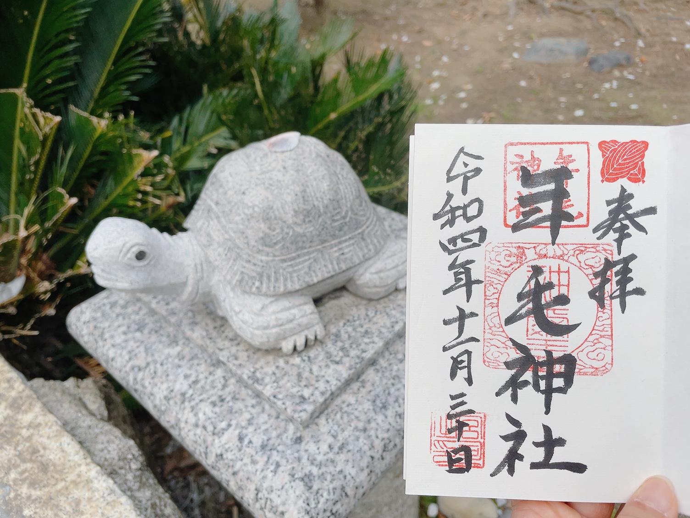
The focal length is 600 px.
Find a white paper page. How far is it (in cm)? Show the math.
Pixel: (513, 273)
Edges: (529, 497), (543, 127)
Span in pixels = √((543 - 529)² + (497 - 127)²) = 370 px
Real span ≈ 16.0 cm
Distance = focal length · real span / span in pixels = 600 · 16.0 / 370 = 25.9 cm
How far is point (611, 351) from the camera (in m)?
0.260
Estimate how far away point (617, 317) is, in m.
0.259
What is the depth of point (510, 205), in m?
0.259
